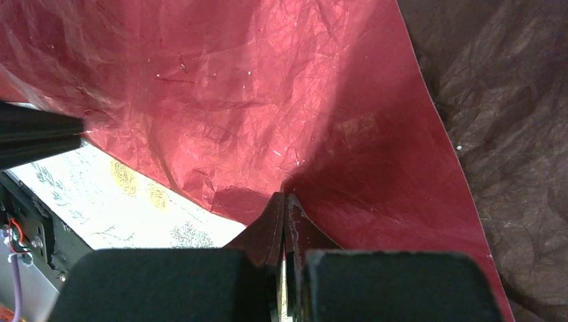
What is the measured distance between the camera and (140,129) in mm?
191

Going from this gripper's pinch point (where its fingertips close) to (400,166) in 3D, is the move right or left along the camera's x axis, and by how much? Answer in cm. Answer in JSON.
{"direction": "right", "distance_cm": 4.9}

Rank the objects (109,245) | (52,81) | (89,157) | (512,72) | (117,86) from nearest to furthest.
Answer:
1. (512,72)
2. (117,86)
3. (52,81)
4. (89,157)
5. (109,245)

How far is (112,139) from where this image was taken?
20.9cm

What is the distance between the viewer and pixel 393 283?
0.101ft

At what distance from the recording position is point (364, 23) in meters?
0.114

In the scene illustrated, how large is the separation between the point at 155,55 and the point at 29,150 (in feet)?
0.263

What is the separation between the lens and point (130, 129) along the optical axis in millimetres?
195

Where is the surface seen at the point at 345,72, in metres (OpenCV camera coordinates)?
(0.025, -0.038, 0.122)

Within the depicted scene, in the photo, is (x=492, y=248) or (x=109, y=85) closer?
(x=492, y=248)

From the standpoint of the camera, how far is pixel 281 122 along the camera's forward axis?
14.3cm

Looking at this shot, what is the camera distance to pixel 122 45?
0.180 m

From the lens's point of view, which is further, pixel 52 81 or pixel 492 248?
pixel 52 81

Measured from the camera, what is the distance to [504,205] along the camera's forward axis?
10.7 cm

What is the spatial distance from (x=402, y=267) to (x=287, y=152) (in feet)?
0.380

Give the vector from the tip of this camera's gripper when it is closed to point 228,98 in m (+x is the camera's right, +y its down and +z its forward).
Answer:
(-0.030, -0.053, 0.004)

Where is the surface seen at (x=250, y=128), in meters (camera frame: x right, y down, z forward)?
(-0.019, -0.019, 0.153)

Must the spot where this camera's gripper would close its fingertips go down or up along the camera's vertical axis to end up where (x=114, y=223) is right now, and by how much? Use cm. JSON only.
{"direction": "down", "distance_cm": 3.4}

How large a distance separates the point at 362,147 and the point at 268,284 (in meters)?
0.093

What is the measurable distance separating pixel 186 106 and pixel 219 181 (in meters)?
0.048

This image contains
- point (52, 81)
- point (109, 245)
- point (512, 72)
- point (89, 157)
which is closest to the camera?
point (512, 72)

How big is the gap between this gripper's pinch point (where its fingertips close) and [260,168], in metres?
0.022

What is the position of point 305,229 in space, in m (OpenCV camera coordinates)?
(0.006, 0.021, 0.094)

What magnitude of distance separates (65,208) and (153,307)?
344 millimetres

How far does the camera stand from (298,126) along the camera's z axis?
139mm

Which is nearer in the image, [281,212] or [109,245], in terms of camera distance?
[281,212]

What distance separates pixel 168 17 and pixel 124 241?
19.4cm
